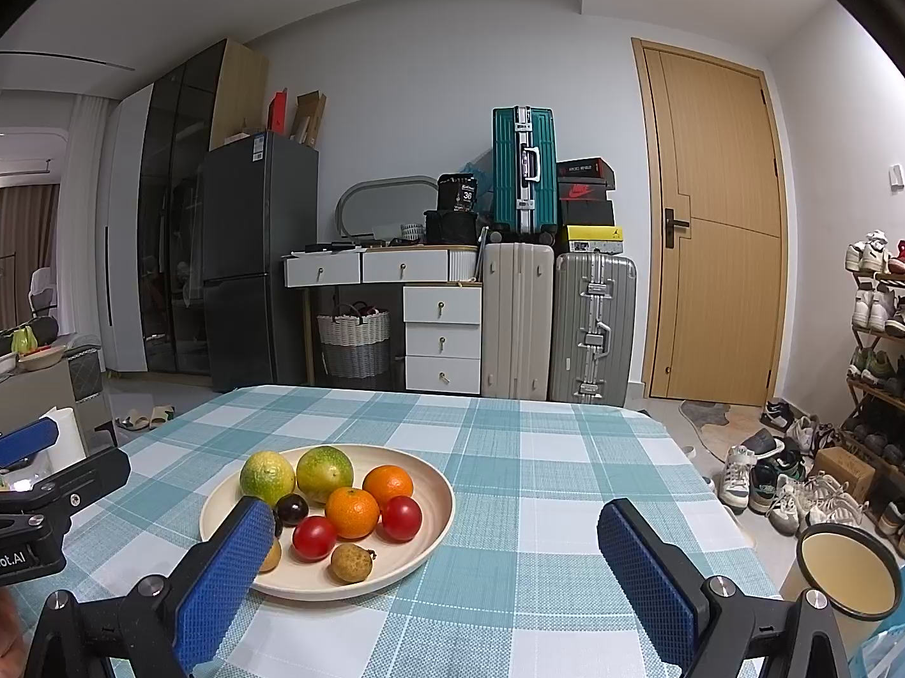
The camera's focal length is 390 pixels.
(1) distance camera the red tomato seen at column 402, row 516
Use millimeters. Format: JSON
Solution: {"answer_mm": 261}
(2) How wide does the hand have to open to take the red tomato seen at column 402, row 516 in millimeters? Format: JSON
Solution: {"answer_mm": 28}
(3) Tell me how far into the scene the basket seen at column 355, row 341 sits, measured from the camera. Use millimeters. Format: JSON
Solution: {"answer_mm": 1746}
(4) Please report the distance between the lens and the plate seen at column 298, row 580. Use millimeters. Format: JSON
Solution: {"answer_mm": 225}
